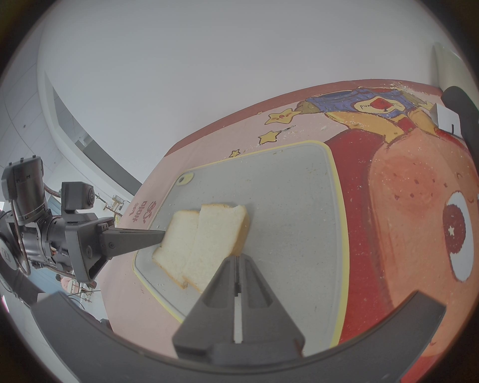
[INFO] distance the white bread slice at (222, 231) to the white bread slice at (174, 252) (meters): 0.059
